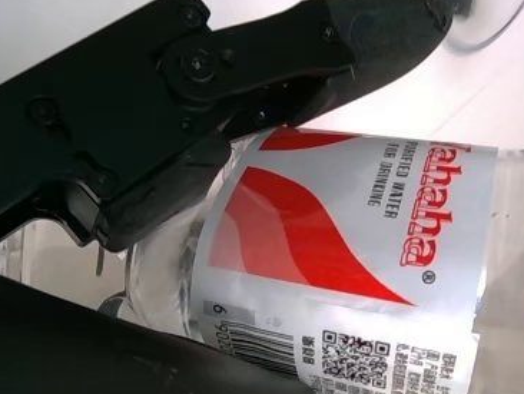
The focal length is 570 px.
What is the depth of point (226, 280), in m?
0.097
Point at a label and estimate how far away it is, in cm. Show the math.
Position in the image: (338, 261)
Edges: (194, 261), (477, 298)
Size in the image = √((477 - 194)² + (298 - 261)²) = 285 px
Actual size ≈ 4.7 cm
Distance from the camera = focal length · actual size / size in the image = 570 · 4.7 / 285 = 9.4 cm
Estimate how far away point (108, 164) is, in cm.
7.5
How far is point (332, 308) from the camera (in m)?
0.090
